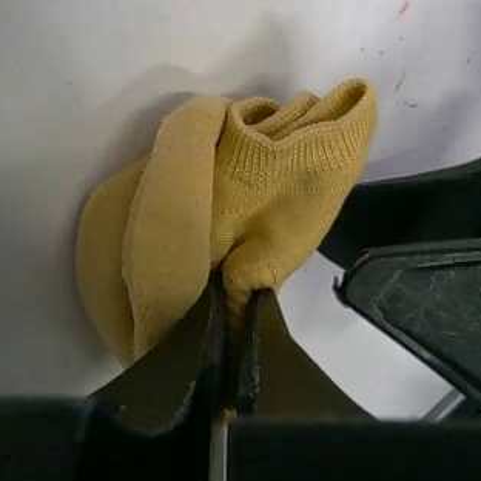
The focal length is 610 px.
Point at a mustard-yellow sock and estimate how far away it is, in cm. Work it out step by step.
Location: (241, 188)
Edge pixels: (98, 328), (341, 85)
Apparent size = sqrt((341 - 98)^2 + (328 - 85)^2) = 344 px
Physical size ≈ 8.1 cm
Depth = focal length * physical size / apparent size = 610 * 8.1 / 344 = 14.4 cm
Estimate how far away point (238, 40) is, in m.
0.149
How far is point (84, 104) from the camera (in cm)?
12.0
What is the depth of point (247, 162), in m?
0.133
